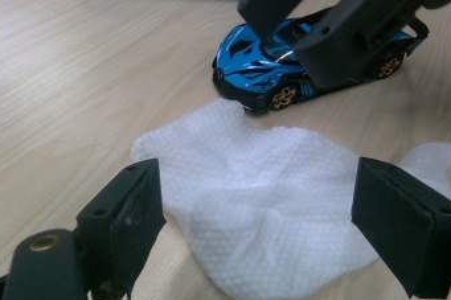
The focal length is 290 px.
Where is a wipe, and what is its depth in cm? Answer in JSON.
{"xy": [258, 183], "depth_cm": 14.3}
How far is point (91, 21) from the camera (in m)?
0.240
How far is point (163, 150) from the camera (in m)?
0.150
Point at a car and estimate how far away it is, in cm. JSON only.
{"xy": [259, 75], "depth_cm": 18.0}
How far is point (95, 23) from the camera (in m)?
0.239
